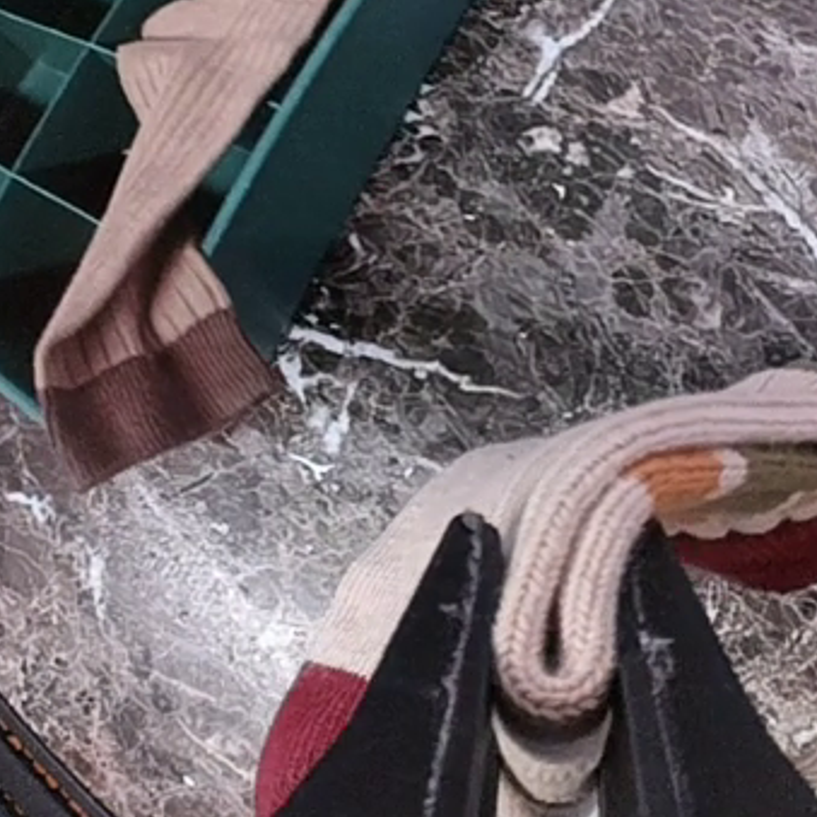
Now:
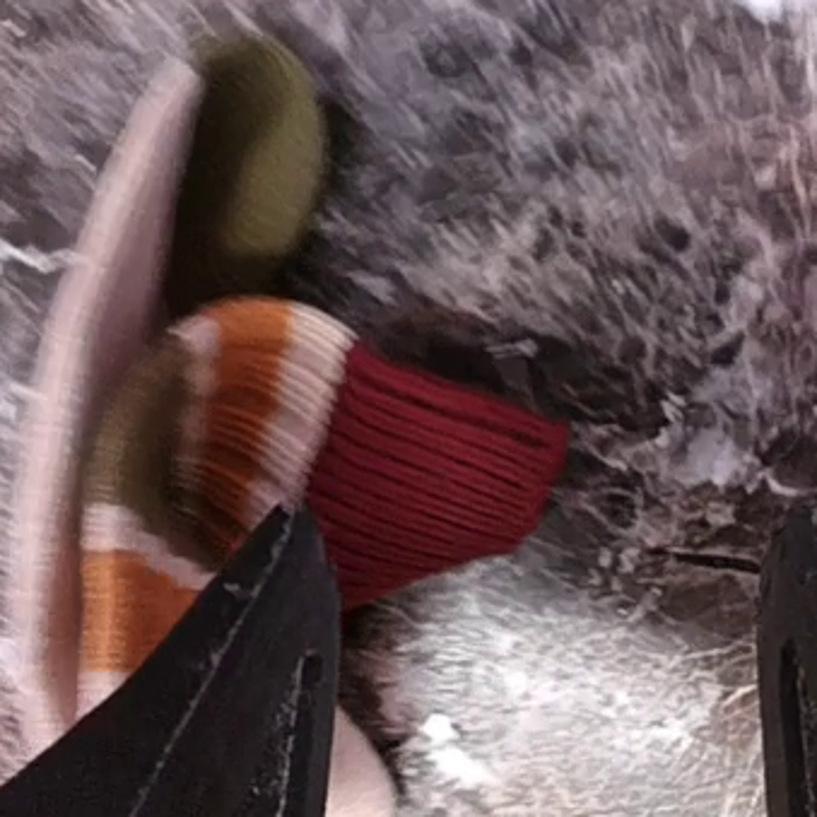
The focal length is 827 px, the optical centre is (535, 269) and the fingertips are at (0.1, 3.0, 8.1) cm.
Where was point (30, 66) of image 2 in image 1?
[487, 256]
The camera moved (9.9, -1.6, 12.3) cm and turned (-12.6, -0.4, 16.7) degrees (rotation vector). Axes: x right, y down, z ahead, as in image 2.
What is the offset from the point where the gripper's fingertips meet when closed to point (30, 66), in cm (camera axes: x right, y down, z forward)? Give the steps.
In image 1: (487, 256)
Lens distortion: too large to triangulate
Estimated depth ~ 17.5 cm
Right of the camera ~ -12.6 cm
Down from the camera ~ -5.1 cm
From the fingertips = (right, down, depth) - fingertips = (-12.6, -5.1, 17.5) - (0.1, 3.0, 8.1) = (-12.7, -8.1, 9.4) cm
Between the fingers? no
